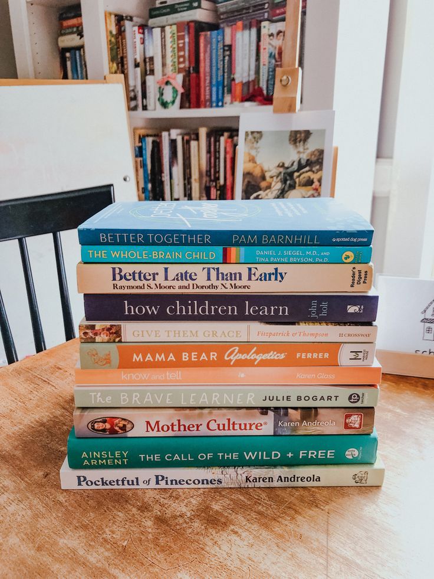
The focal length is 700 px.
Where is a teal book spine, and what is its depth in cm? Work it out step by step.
Pixel: (221, 451)
Opposite edges: (68, 454), (374, 449)
Span in pixels = √((374 − 68)² + (454 − 449)²) = 306 px
Real span ≈ 21.2 cm
Depth = focal length × real span ÷ span in pixels = 700 × 21.2 ÷ 306 = 48.5 cm
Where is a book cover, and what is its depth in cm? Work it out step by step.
Pixel: (225, 476)
Opposite edges: (60, 478), (383, 474)
Span in pixels = √((383 − 60)² + (478 − 474)²) = 323 px
Real span ≈ 22.3 cm
Depth = focal length × real span ÷ span in pixels = 700 × 22.3 ÷ 323 = 48.3 cm
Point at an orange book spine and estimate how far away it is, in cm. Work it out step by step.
Pixel: (233, 376)
Opposite edges: (75, 376), (380, 374)
Span in pixels = √((380 − 75)² + (376 − 374)²) = 305 px
Real span ≈ 20.9 cm
Depth = focal length × real span ÷ span in pixels = 700 × 20.9 ÷ 305 = 48.0 cm
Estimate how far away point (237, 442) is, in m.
0.480
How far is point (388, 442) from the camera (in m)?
0.529
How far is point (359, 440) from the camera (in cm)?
48.2
